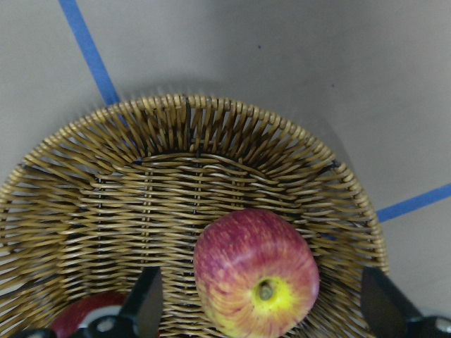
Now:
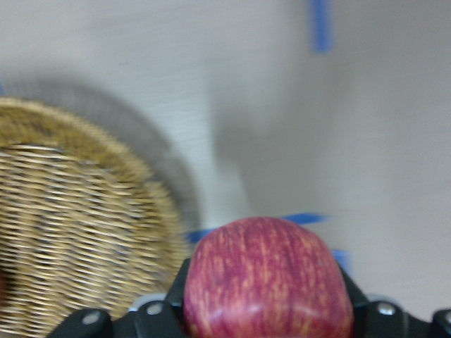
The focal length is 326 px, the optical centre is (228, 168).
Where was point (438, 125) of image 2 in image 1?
out of view
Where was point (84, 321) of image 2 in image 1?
on the gripper
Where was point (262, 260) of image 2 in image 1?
moved
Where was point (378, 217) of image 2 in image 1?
out of view
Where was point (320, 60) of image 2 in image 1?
out of view
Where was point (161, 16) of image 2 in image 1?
out of view
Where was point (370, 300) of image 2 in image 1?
on the gripper
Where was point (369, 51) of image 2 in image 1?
out of view
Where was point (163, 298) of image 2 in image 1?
on the gripper
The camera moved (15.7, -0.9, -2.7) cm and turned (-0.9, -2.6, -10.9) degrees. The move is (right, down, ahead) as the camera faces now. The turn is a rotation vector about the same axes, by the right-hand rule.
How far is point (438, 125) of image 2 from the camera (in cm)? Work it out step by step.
In image 1: out of view, so can't triangulate
Depth ≈ 23.4 cm
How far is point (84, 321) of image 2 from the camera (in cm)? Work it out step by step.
In image 1: it moves with the camera, so can't triangulate
Depth ≈ 10.4 cm
